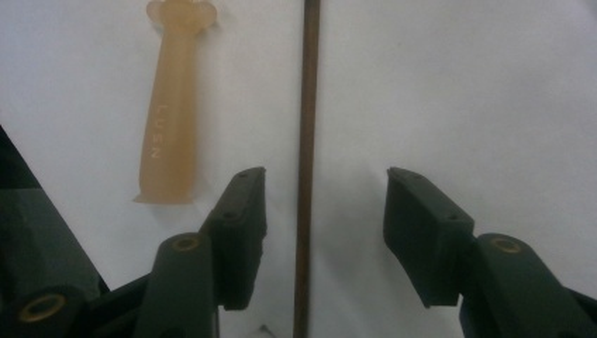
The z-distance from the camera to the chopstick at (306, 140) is 12.3 centimeters.
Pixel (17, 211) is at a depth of 18.5 centimeters.
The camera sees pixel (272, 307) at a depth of 12.5 centimeters.
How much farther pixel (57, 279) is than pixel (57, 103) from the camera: 5.0 centimeters.
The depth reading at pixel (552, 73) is 11.5 centimeters.
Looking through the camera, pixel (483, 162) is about 11.7 centimeters away.
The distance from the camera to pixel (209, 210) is 12.7 centimeters.
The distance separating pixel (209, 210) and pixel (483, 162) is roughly 11.0 centimeters.
